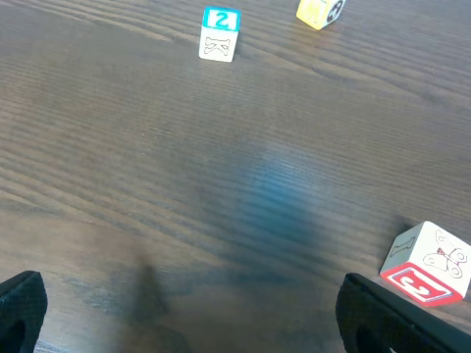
With only leftward moves allowed in the camera's view, which of the block at <222, 19> or the cube at <322, 15> should be moved to close the gap between them? -> the cube
If the picture were rotated 90 degrees to the right, would the block at <222, 19> sit above or below the cube at <322, 15>? -> above
